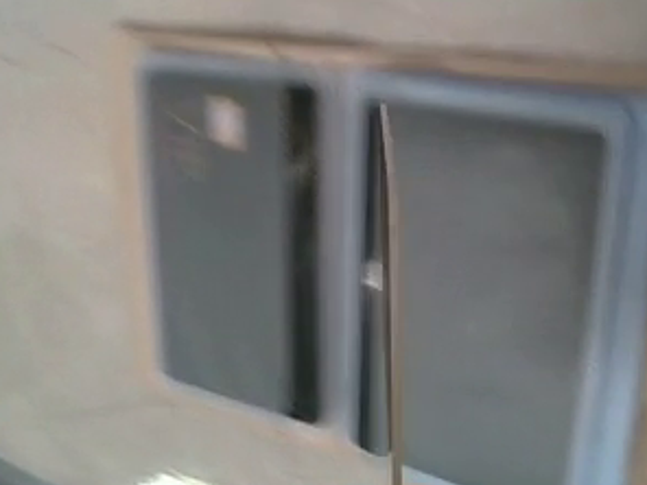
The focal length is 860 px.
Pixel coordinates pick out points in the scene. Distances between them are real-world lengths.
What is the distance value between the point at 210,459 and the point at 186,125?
10.4cm

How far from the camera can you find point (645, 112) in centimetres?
15.8

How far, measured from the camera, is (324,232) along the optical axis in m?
0.203

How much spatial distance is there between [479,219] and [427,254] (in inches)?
0.61

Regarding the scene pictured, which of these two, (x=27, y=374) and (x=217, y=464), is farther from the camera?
(x=27, y=374)

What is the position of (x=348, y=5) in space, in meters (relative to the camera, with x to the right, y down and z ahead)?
(0.006, -0.053, 0.193)

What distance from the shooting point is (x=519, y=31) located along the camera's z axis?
6.75 inches

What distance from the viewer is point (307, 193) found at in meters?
0.204

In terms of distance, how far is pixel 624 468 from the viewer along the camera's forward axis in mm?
178

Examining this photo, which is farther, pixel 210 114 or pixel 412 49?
pixel 210 114

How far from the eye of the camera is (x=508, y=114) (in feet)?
0.564

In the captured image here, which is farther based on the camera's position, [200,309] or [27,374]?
[27,374]

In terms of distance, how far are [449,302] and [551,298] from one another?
24mm

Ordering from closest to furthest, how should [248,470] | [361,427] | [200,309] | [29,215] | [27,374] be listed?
1. [361,427]
2. [200,309]
3. [248,470]
4. [29,215]
5. [27,374]

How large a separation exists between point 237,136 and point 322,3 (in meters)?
0.039

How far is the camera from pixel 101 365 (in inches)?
11.02

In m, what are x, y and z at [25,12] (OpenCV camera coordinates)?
(-0.086, -0.067, 0.254)

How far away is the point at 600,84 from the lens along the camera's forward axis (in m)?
0.165

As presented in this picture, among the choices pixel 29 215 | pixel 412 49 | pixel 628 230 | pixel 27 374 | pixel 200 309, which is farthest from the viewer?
pixel 27 374

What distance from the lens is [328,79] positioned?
196 millimetres

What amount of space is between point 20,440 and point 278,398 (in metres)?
0.138

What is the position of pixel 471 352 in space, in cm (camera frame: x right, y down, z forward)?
(3.3, 2.4, 18.9)
